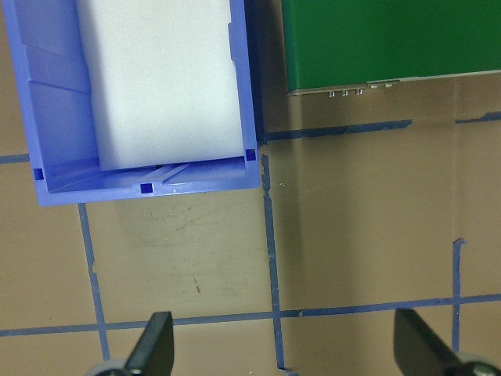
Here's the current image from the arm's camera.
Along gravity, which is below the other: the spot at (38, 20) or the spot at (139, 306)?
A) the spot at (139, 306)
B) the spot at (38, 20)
A

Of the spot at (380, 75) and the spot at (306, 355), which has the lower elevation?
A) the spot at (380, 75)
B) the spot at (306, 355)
B

